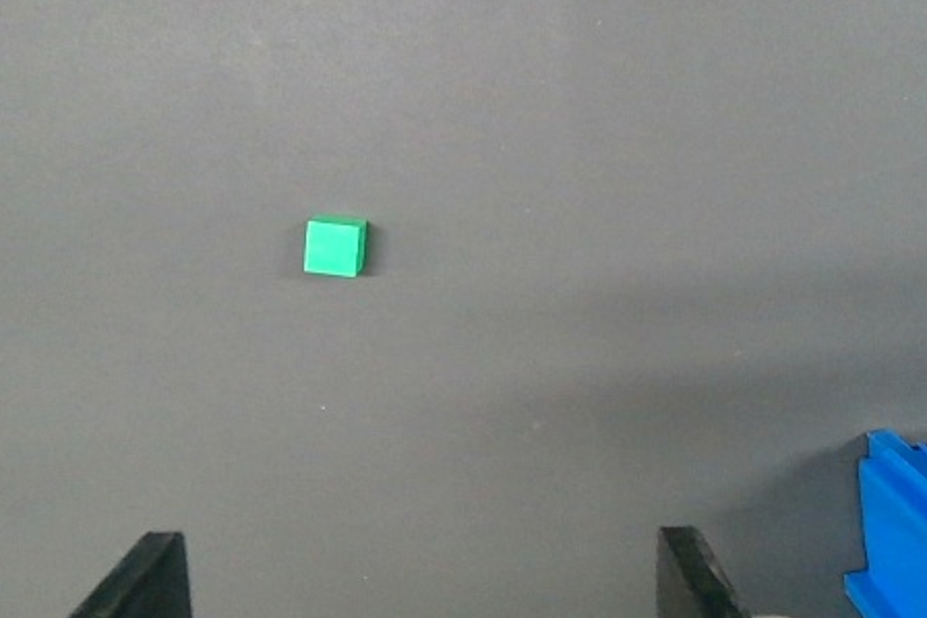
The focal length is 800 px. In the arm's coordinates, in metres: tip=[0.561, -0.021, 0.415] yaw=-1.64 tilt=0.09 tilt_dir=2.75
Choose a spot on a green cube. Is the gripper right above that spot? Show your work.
Green cube: at (334, 238)
Where the gripper would land: (479, 263)
Error right in the image ≈ -0.101 m
Error up in the image ≈ 0.021 m
Image right, in the arm's axes = (cos(yaw), sin(yaw)) = (cos(-1.64), sin(-1.64)) = (-0.069, -0.998)
Image up, in the arm's axes = (-sin(yaw), cos(yaw)) = (0.998, -0.069)
Move = error right × image right + error up × image up = -0.101 × (-0.069, -0.998) + 0.021 × (0.998, -0.069) = (0.028, 0.099) m
Target = tip + move = (0.561, -0.021) + (0.028, 0.099) = (0.589, 0.078) m
Distance to move = √(0.028² + 0.099²) = 0.103 m
Lined up (within 0.02 m)? 0.103 ≥ 0.02, so no
